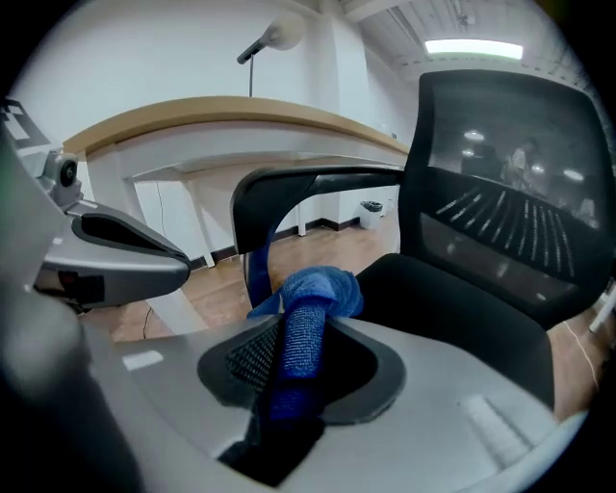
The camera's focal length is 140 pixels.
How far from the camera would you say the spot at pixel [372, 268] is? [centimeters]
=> Maybe 31 cm.
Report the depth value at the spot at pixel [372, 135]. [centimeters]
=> It's about 29 cm away.
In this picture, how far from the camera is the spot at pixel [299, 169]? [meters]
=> The spot at pixel [299, 169] sits about 0.13 m away.
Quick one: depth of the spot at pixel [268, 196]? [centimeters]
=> Roughly 13 cm from the viewpoint.
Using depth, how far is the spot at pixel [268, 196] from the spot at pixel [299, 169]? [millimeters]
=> 42 mm or so.
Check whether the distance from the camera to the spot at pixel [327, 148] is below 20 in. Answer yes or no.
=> Yes
